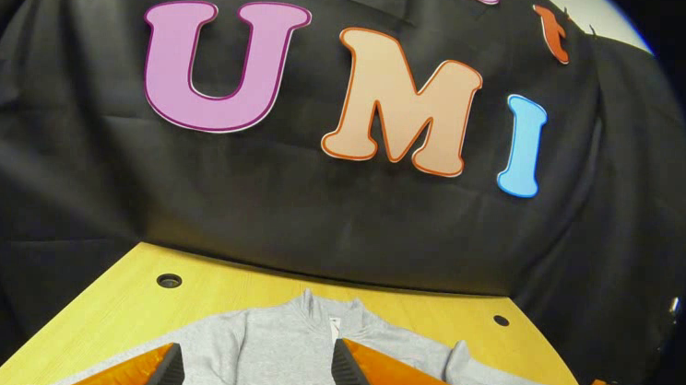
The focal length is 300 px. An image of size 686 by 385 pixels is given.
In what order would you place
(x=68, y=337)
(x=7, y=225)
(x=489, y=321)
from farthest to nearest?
(x=489, y=321)
(x=7, y=225)
(x=68, y=337)

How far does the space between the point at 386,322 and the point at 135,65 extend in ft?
2.453

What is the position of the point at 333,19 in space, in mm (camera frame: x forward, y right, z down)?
(462, 9, -362)

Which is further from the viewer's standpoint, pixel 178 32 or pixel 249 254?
pixel 249 254

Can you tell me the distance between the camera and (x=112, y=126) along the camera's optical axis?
1.470ft

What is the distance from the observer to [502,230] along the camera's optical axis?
2.164 feet

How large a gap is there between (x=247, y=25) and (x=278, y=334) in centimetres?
61.6

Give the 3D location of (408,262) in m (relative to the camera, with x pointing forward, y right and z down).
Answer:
(0.648, 0.157, 0.173)

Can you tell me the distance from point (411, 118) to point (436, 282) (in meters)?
0.435

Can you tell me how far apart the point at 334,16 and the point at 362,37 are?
6.9cm

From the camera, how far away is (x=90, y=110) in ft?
1.367

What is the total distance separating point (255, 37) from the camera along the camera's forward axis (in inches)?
17.35

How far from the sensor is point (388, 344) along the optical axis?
46.2cm

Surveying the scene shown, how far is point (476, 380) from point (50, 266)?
95.3cm

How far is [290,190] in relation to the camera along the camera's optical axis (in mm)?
566

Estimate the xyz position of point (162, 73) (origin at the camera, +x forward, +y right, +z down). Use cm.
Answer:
(44.2, -31.7, -27.2)

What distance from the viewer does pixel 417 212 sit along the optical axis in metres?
0.618

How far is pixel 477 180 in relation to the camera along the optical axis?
2.018ft

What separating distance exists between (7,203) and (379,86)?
838 millimetres

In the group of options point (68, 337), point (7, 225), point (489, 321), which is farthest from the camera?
point (489, 321)

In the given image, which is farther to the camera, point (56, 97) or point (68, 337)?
point (56, 97)

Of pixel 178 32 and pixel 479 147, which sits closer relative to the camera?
pixel 178 32

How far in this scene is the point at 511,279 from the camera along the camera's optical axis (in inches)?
28.59
